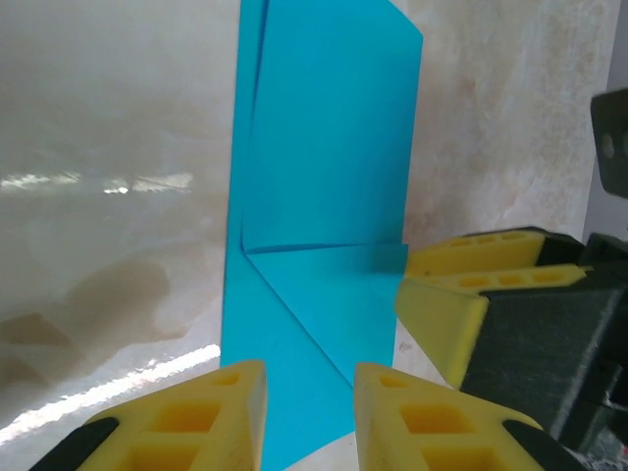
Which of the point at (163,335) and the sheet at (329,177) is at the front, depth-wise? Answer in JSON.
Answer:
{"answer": "point at (163,335)"}
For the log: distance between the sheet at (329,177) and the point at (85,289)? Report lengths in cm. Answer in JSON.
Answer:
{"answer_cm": 9.2}
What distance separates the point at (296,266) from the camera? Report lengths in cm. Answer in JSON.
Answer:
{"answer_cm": 14.7}
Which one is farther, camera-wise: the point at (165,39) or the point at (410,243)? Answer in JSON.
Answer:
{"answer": "point at (410,243)"}
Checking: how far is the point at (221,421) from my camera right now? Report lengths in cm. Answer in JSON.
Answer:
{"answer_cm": 6.4}
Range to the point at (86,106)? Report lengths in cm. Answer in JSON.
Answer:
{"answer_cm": 9.0}
